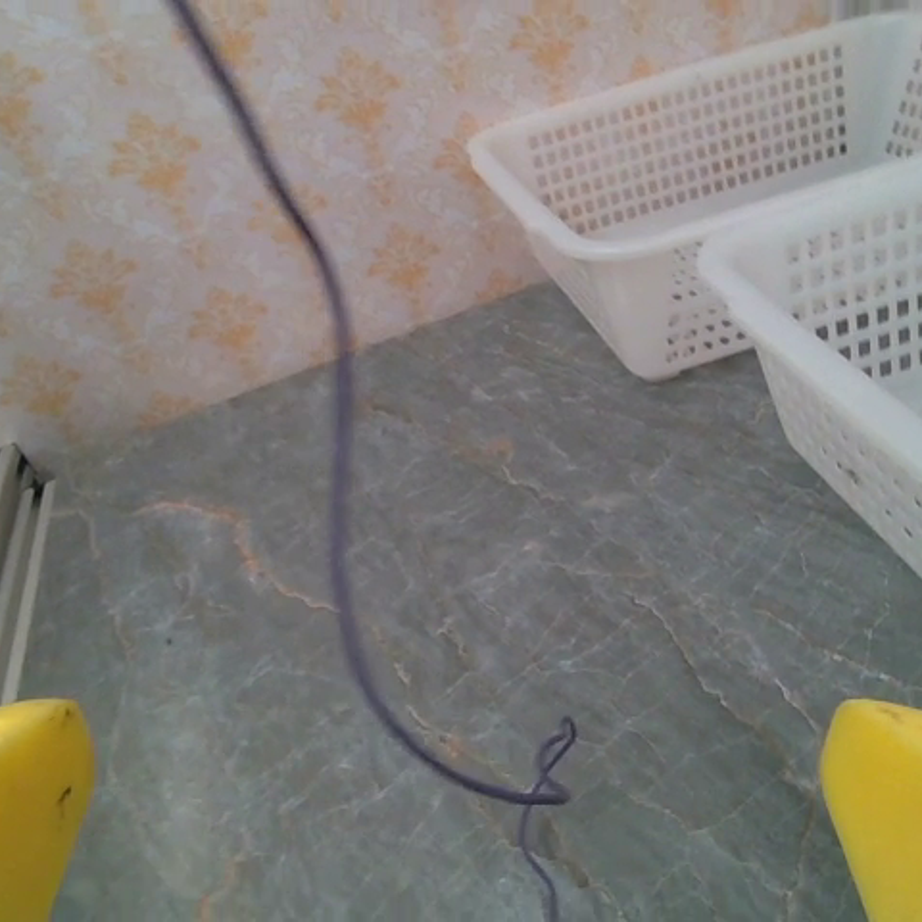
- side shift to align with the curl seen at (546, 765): Right by 3.3 centimeters.
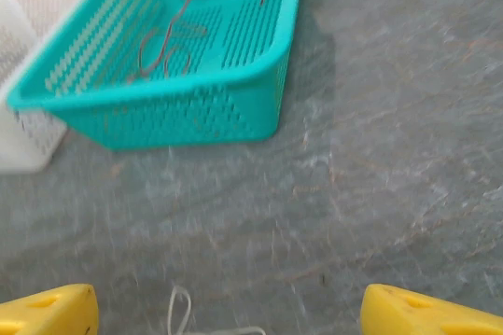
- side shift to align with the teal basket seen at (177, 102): Left by 3.9 centimeters.
